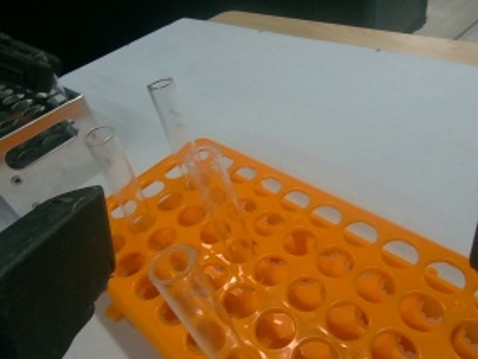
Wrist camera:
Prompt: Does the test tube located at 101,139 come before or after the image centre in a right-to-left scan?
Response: after

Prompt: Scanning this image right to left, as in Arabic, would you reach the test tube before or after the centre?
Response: after

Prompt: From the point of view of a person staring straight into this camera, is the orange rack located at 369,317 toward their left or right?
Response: left

